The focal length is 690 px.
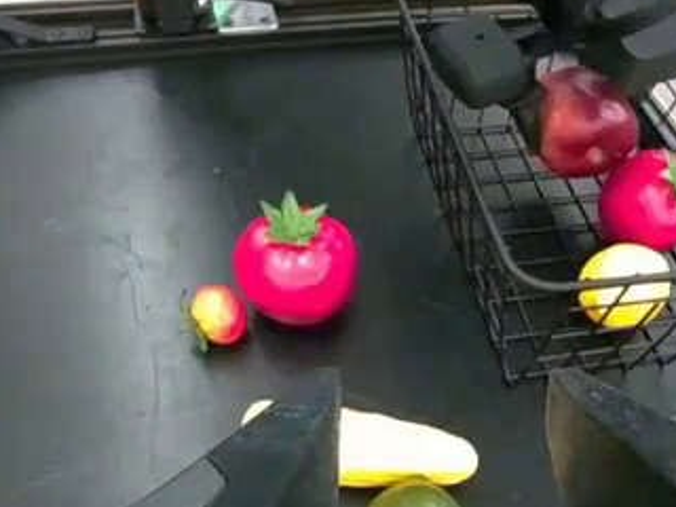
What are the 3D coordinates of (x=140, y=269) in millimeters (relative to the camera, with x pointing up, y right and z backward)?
(-11, -124, -449)

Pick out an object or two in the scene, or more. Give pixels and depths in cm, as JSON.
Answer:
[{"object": "lemon", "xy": [624, 284], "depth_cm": 32.7}]

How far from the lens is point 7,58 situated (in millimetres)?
575

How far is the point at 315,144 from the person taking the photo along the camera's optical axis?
1.753 ft

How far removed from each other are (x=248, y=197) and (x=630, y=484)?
43.7 centimetres

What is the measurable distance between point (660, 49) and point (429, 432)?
23.2cm

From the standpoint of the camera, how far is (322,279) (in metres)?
0.380

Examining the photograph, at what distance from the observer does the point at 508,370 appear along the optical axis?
1.310 feet

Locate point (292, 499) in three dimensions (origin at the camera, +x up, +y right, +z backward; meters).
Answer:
(-0.026, -0.005, -0.071)

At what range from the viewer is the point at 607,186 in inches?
17.40

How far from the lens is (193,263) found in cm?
45.4

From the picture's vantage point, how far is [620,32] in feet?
1.179

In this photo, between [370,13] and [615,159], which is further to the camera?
[370,13]

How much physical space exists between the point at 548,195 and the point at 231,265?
0.779 feet

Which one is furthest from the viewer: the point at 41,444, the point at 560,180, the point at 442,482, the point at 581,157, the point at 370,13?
the point at 370,13

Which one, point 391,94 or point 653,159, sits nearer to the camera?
point 653,159

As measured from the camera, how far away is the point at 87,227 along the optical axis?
473 millimetres

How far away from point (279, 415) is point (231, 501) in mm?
22
